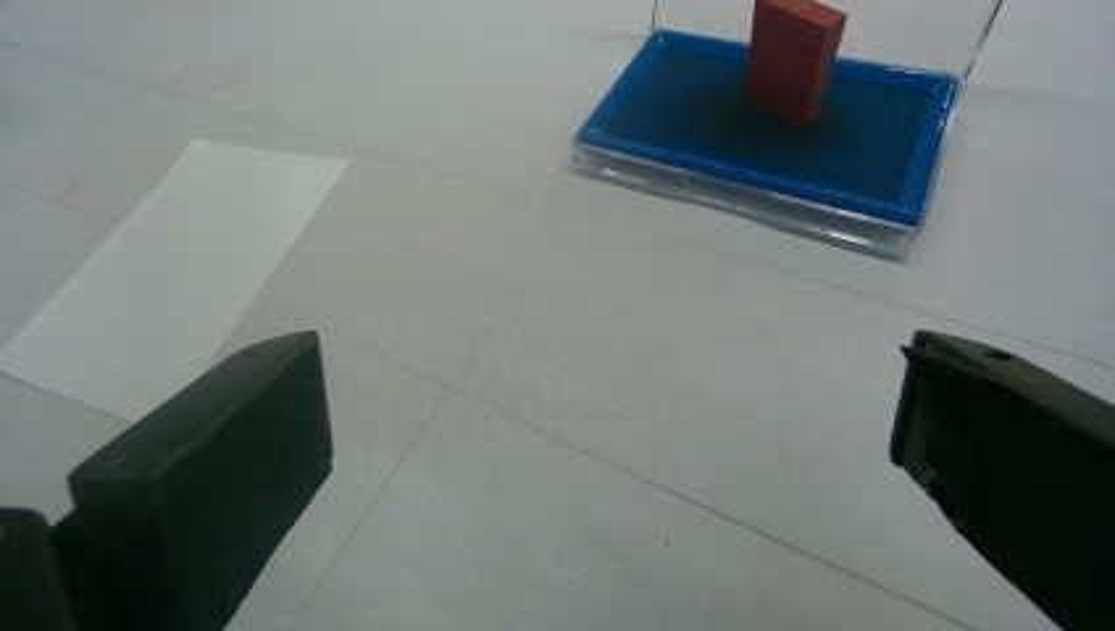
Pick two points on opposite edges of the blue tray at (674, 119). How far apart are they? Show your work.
Physical size ≈ 13.2 cm
Edge pixels: (613, 88), (938, 153)
Size in pixels = √((938 - 613)² + (153 - 88)²) = 331 px
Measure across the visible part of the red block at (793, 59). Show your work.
Physical size ≈ 3.2 cm
Edge pixels: (749, 48), (831, 69)
Size in pixels = √((831 - 749)² + (69 - 48)²) = 85 px
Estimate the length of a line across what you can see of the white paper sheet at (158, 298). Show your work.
Physical size ≈ 14.3 cm
Edge pixels: (69, 395), (290, 156)
Size in pixels = √((290 - 69)² + (395 - 156)²) = 326 px
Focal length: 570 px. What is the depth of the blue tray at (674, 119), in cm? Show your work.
Depth = focal length × physical size / size in pixels = 570 × 13.2 / 331 = 22.7 cm
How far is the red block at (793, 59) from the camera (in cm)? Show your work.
Depth = focal length × physical size / size in pixels = 570 × 3.2 / 85 = 21.5 cm
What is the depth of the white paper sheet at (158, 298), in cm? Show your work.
Depth = focal length × physical size / size in pixels = 570 × 14.3 / 326 = 25.0 cm
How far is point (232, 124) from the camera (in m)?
0.317
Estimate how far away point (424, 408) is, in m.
0.200
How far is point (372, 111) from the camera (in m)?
0.303
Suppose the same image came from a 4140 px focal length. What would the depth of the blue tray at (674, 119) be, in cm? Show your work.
Depth = focal length × physical size / size in pixels = 4140 × 13.2 / 331 = 165.1 cm
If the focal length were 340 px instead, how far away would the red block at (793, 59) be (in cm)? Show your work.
Depth = focal length × physical size / size in pixels = 340 × 3.2 / 85 = 12.8 cm
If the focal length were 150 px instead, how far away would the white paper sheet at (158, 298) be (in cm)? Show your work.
Depth = focal length × physical size / size in pixels = 150 × 14.3 / 326 = 6.6 cm
